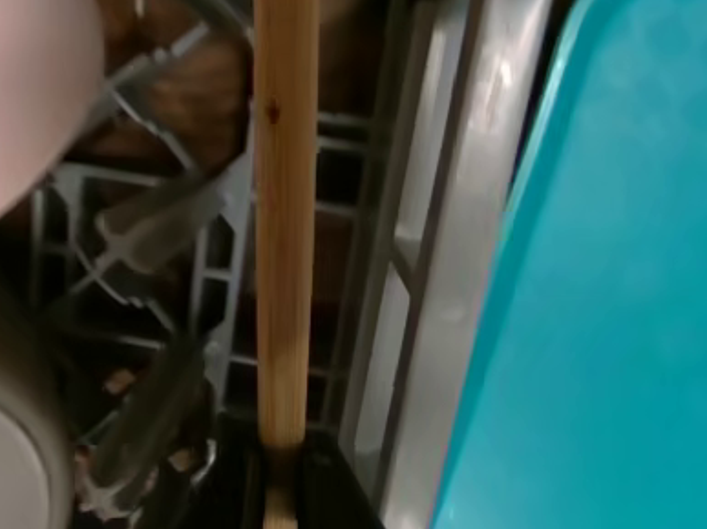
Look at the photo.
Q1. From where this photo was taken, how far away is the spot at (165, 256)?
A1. 17.5 centimeters

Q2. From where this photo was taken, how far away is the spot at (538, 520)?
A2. 22.7 centimeters

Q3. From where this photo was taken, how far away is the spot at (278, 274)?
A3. 7.8 centimeters

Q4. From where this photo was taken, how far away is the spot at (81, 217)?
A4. 17.7 centimeters

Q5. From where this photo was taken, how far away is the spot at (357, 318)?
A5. 19.3 centimeters

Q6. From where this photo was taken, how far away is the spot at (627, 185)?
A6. 19.9 centimeters

